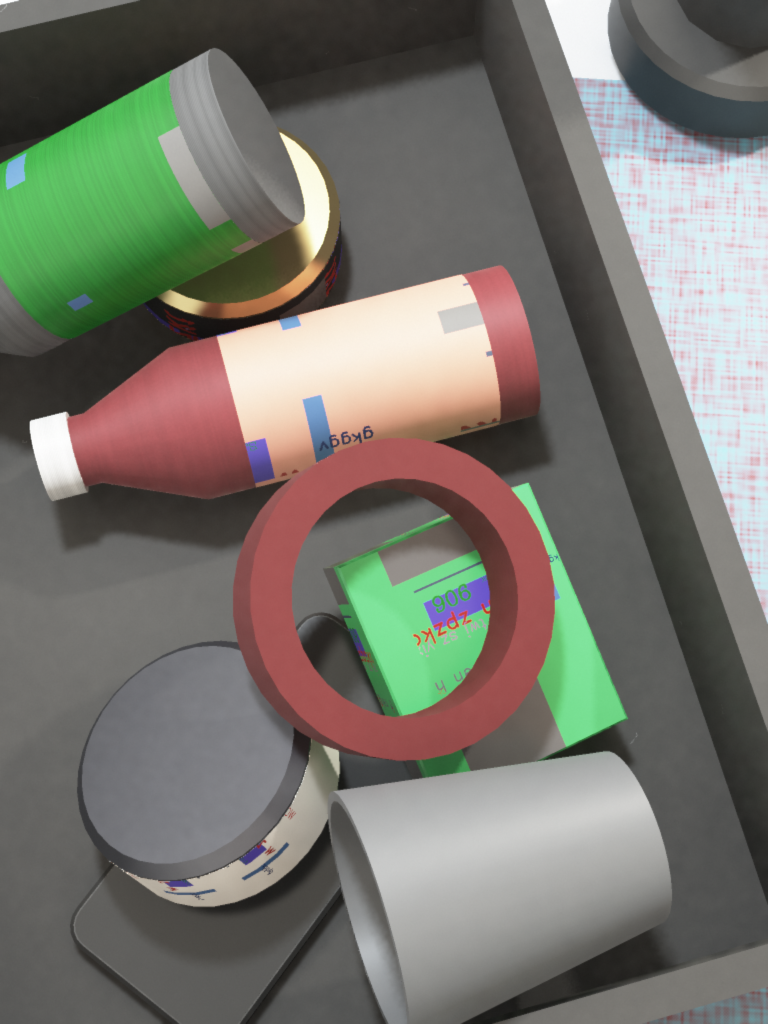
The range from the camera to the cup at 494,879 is 0.446 metres.
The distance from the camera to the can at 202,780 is 0.506 metres.
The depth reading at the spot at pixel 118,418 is 0.550 metres.
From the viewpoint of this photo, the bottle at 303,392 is 0.544 metres away.
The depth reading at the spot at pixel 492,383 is 0.554 metres.
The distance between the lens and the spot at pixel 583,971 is 0.539 metres.
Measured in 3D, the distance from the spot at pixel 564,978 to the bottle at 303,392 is 0.222 metres.
